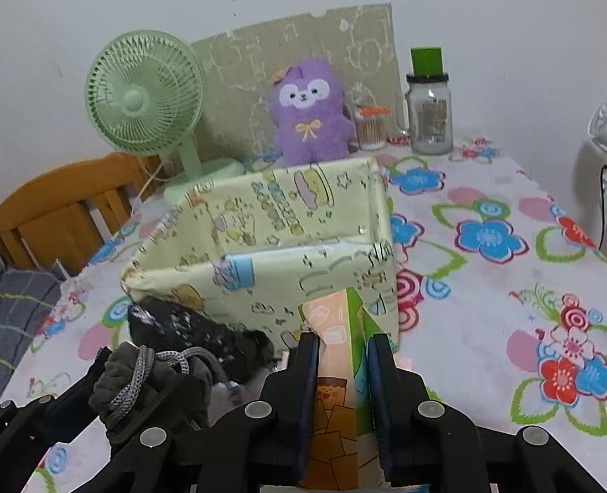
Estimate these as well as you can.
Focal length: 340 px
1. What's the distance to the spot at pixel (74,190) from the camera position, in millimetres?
approximately 771 mm
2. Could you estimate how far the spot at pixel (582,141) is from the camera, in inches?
approximately 23.0 in
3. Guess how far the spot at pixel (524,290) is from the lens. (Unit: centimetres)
approximately 25.2 cm
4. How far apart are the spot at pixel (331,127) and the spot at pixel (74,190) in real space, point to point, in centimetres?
approximately 70.9 cm
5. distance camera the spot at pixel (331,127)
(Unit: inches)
approximately 21.6 in
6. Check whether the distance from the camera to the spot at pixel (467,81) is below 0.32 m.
no
